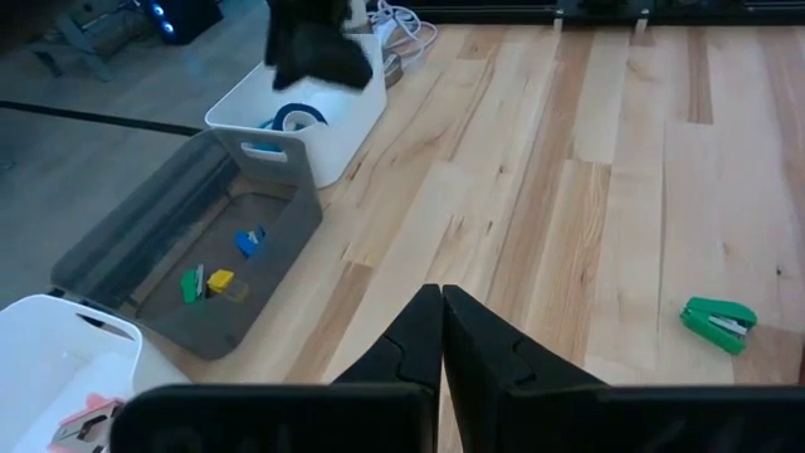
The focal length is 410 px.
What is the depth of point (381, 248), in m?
0.375
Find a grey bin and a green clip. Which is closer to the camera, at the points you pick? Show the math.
Grey bin: at (219, 193), depth ≈ 44.9 cm
Green clip: at (720, 320), depth ≈ 26.9 cm
Comparison: 26.9 < 44.9
Answer: green clip
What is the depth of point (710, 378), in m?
0.260
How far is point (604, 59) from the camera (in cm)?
51.4
